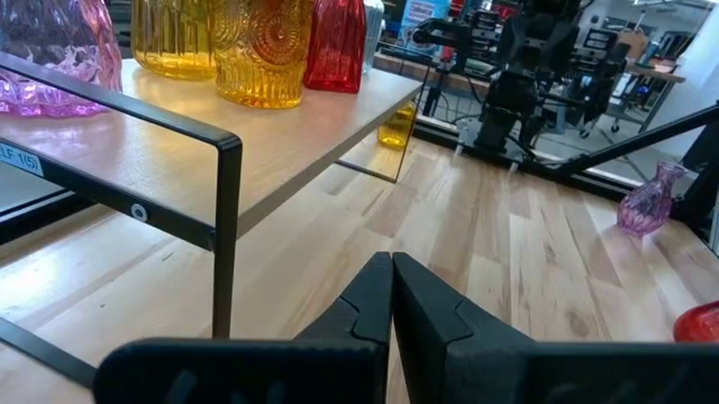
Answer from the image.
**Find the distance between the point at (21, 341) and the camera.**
8.8in

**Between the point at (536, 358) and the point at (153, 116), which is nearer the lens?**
the point at (536, 358)

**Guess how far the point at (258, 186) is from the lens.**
6.3in

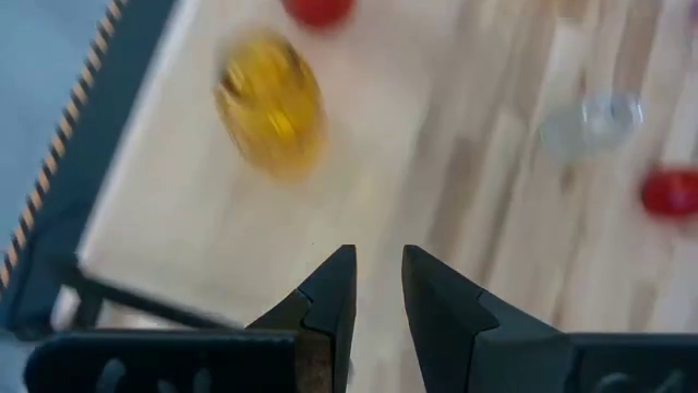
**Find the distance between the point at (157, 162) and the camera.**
10.0in

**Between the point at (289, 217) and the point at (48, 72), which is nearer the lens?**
the point at (289, 217)

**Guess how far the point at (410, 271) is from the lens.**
3.6in

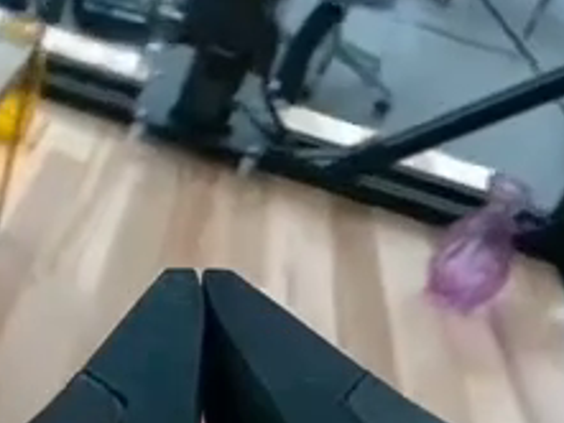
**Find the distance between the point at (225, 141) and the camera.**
30.6in

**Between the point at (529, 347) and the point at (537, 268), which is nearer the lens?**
the point at (529, 347)

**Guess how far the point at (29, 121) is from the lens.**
27.8in

